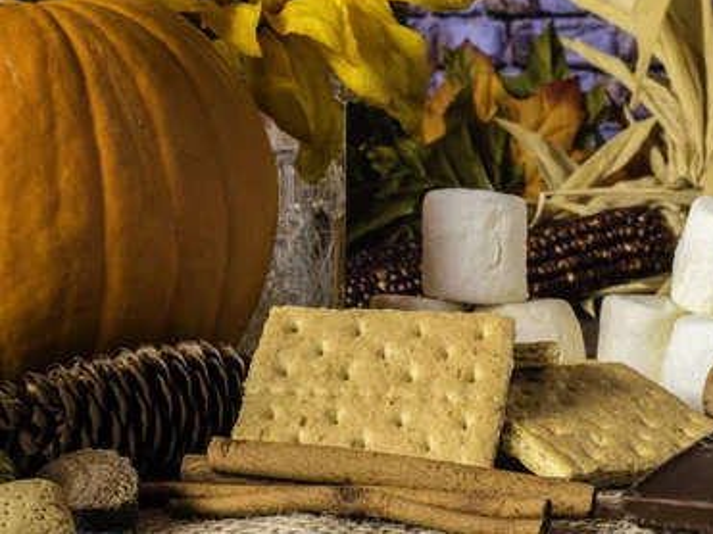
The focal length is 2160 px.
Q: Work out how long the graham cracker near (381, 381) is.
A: 6.7 cm.
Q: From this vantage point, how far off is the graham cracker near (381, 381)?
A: 55.2 cm.
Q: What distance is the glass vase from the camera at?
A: 64.9 cm.
